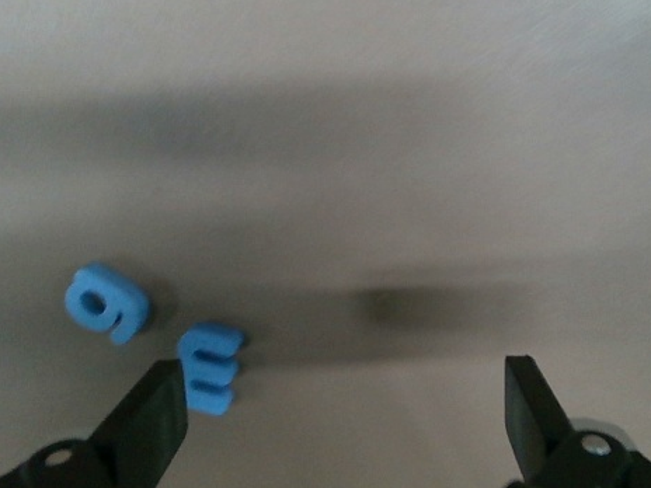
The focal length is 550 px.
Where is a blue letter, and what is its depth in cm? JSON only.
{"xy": [103, 299], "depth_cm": 23.2}
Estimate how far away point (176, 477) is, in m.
0.245
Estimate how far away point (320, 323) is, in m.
0.222
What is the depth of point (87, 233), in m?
0.226
